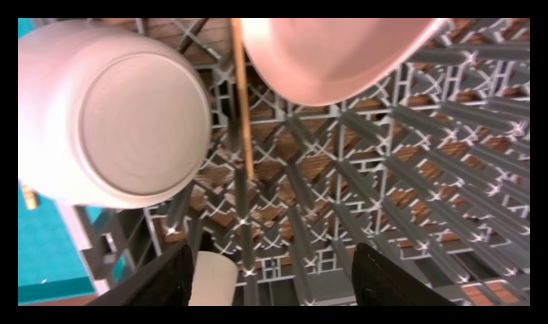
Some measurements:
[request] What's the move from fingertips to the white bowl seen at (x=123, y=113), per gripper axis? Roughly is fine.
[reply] 77 millimeters to the left / 38 millimeters up / 60 millimeters forward.
